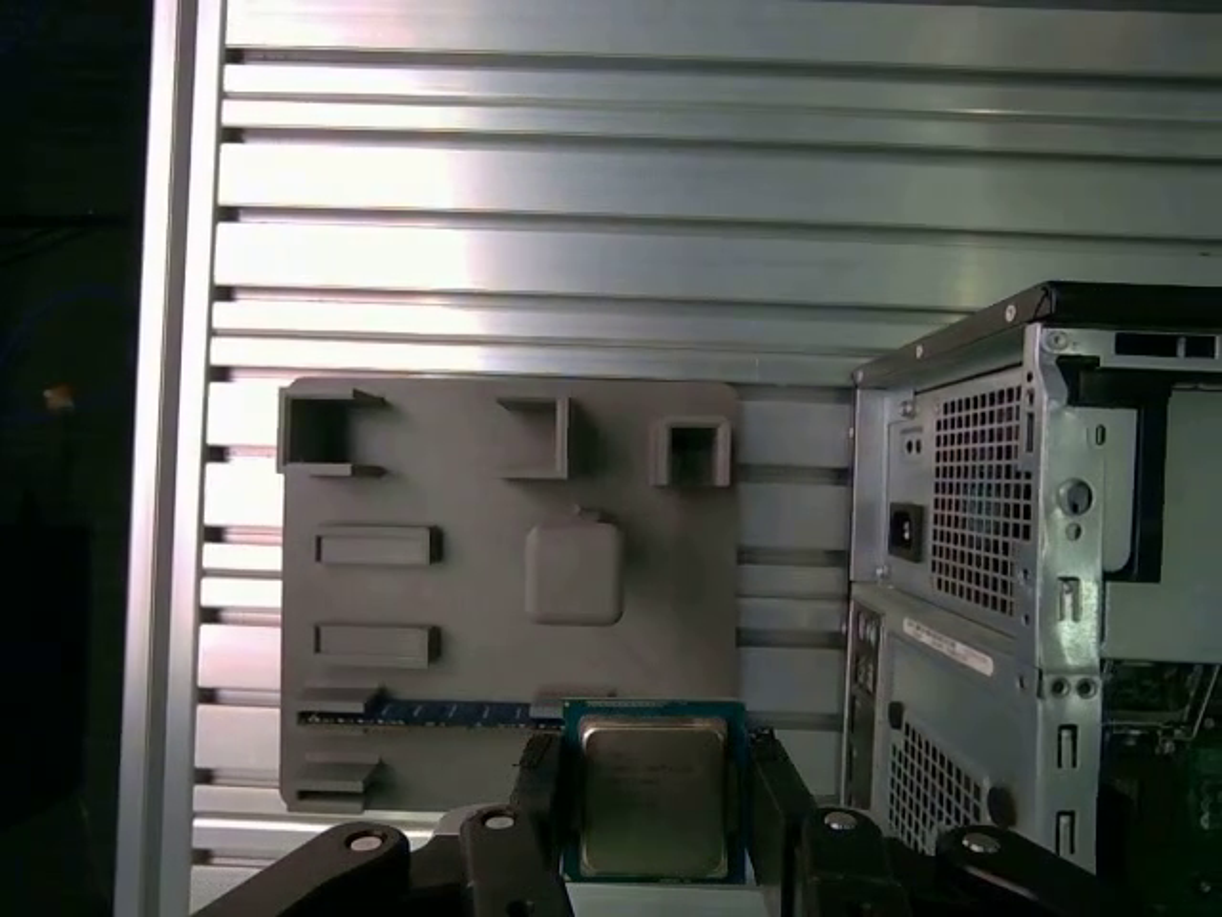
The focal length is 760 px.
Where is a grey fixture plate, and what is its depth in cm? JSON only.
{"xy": [459, 633], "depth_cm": 36.2}
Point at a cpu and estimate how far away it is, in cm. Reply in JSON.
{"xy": [653, 793], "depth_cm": 15.0}
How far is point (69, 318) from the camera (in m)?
1.237
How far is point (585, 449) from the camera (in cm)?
36.3
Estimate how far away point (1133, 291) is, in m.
0.196
